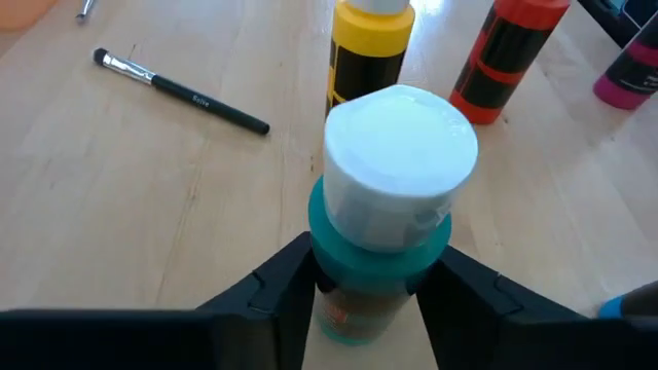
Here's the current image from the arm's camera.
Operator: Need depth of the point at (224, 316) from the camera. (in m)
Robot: Around 0.038 metres.
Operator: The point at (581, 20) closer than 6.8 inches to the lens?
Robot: no
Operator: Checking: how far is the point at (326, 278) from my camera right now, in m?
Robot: Around 0.085 metres.
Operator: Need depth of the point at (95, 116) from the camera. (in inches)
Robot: 7.4 inches or so.
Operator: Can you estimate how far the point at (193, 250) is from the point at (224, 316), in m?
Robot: Best guess: 0.120 metres.
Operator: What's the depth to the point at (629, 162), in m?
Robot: Looks like 0.205 metres.
